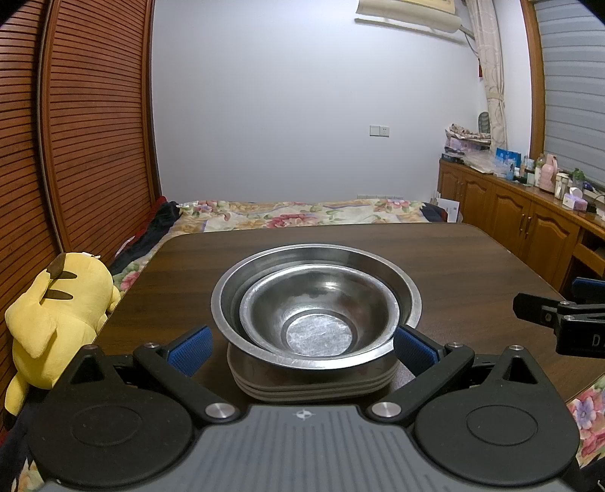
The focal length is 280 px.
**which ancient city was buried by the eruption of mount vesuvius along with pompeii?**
herculaneum was also buried by the eruption in 79 ad.

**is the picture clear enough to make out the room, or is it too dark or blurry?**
it's clear and evenly lit, so the room is easy to make out.

**Depth of the dark wooden table at pixel [473, 265] from the viewer?**
0.41 m

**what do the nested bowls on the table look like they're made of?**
shiny metal, probably stainless steel

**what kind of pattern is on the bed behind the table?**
a colourful flower print

